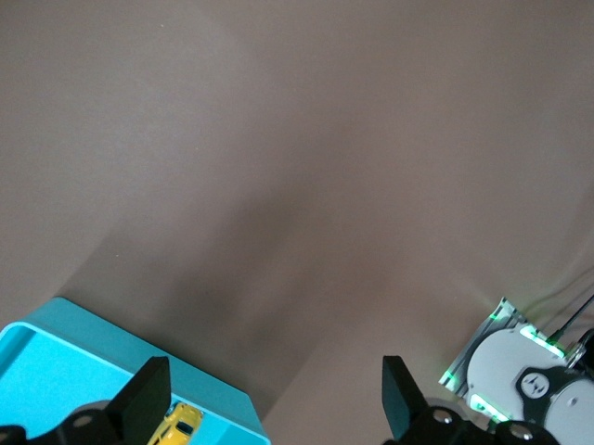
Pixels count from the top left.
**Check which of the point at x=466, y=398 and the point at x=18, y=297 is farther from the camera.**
The point at x=466, y=398.

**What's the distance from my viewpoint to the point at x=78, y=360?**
0.445 m.

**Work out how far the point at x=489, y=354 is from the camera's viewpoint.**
0.622 m.

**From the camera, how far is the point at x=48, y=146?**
0.403 m.

